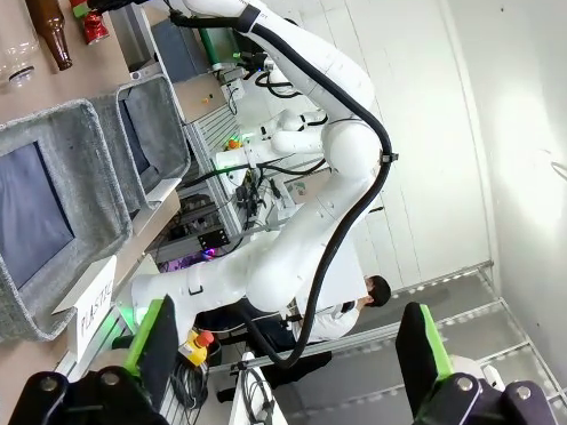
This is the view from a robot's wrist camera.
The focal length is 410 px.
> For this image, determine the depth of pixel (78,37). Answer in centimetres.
Roughly 72.5 centimetres.
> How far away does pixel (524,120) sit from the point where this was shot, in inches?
Roughly 99.7 inches.
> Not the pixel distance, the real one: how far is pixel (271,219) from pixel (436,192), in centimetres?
Roughly 180.7 centimetres.
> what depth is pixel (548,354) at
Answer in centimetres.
Roughly 275.0 centimetres.
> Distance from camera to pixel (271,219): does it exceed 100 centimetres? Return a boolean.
True
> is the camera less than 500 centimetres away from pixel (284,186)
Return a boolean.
True
